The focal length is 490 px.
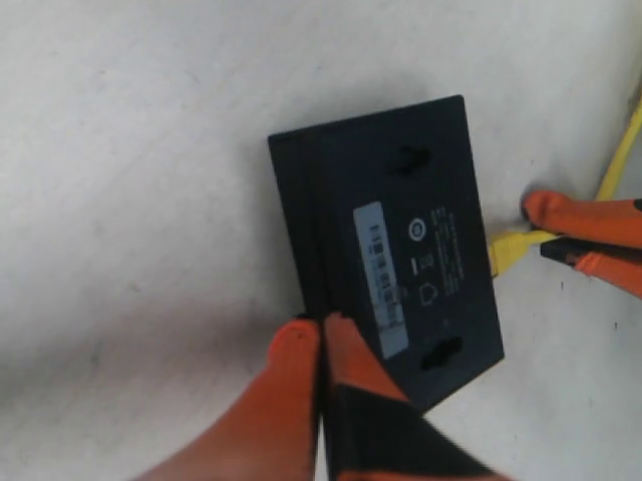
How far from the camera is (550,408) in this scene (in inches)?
8.13

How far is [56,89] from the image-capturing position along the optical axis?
102mm

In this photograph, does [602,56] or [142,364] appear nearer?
[142,364]

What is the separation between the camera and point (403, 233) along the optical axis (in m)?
0.125

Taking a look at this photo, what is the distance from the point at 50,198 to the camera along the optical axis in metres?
0.102

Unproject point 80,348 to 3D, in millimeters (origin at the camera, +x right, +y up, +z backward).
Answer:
(-50, -27, -106)

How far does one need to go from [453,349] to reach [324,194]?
59 millimetres

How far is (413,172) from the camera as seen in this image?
126 millimetres

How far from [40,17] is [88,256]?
4.9 cm

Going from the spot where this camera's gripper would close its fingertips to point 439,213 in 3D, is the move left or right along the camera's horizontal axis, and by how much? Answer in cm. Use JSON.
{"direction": "right", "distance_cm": 3.1}

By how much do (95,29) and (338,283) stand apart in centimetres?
7.8

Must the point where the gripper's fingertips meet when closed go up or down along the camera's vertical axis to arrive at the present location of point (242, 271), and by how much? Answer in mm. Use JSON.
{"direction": "up", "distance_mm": 18}

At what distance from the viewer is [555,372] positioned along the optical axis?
208 millimetres

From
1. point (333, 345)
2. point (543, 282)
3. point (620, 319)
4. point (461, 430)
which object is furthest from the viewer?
point (620, 319)

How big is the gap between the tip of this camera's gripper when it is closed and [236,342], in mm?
24

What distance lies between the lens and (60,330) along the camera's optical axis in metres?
0.103

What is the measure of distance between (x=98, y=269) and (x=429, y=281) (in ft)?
0.264

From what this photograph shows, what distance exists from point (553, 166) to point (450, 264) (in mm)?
95

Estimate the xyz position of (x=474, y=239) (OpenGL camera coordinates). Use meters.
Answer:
(0.044, -0.006, -0.141)

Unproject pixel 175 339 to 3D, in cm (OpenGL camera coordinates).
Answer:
(-3.4, -2.8, -11.7)

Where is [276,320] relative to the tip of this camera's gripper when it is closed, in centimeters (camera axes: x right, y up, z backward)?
(-1.3, 0.5, -1.3)

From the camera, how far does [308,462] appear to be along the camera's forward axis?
2.49 inches

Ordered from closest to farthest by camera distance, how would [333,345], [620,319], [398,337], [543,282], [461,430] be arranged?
[333,345] < [398,337] < [461,430] < [543,282] < [620,319]

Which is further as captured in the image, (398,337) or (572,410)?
(572,410)

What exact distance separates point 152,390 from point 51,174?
0.053 meters

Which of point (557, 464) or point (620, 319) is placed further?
point (620, 319)

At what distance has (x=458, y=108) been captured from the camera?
0.136m
